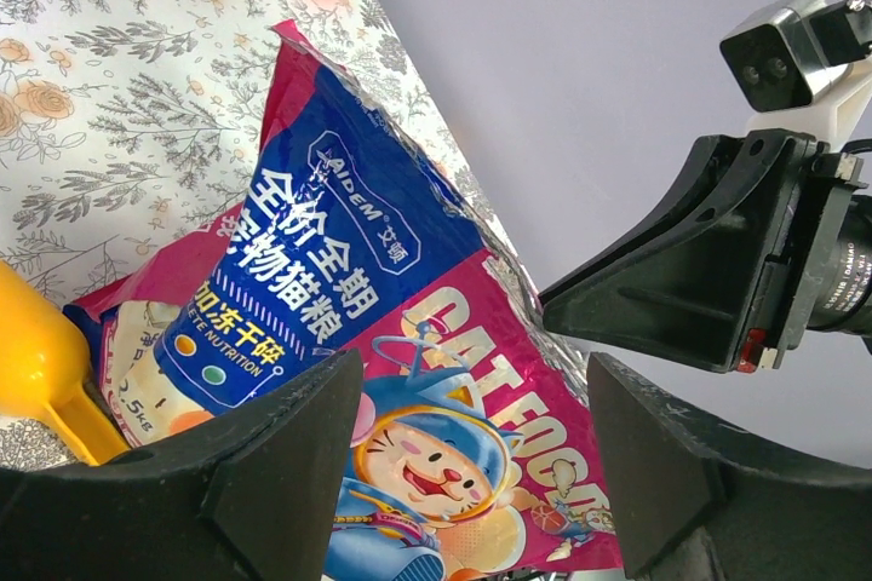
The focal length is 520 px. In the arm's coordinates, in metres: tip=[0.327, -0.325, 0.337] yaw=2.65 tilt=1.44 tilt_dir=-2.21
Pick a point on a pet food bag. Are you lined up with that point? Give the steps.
Pet food bag: at (354, 259)
Spot straight below the gripper: (117, 483)
Offset right in the picture ≈ 0.011 m
Offset up in the picture ≈ 0.079 m
Picture right, in the arm's axes = (cos(yaw), sin(yaw)) = (cos(2.65), sin(2.65)) = (-0.882, 0.472)
Picture up, in the arm's axes = (-sin(yaw), cos(yaw)) = (-0.472, -0.882)
Move = offset right × picture right + offset up × picture up = 0.011 × (-0.882, 0.472) + 0.079 × (-0.472, -0.882) = (-0.047, -0.064) m
New position = tip + move = (0.327, -0.325) + (-0.047, -0.064) = (0.280, -0.389) m
Length of the move = √((-0.047)² + (-0.064)²) = 0.079 m
Lined up (within 0.02 m)? 0.079 ≥ 0.02, so no
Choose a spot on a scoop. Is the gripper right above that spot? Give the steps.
Scoop: at (26, 347)
Spot straight below the gripper: (117, 483)
Offset right in the picture ≈ -0.077 m
Offset up in the picture ≈ 0.062 m
Picture right, in the arm's axes = (cos(yaw), sin(yaw)) = (cos(2.65), sin(2.65)) = (-0.882, 0.472)
Picture up, in the arm's axes = (-sin(yaw), cos(yaw)) = (-0.472, -0.882)
Move = offset right × picture right + offset up × picture up = -0.077 × (-0.882, 0.472) + 0.062 × (-0.472, -0.882) = (0.039, -0.091) m
New position = tip + move = (0.327, -0.325) + (0.039, -0.091) = (0.366, -0.416) m
Length of the move = √(0.039² + (-0.091)²) = 0.099 m
Lined up (within 0.02 m)? 0.099 ≥ 0.02, so no
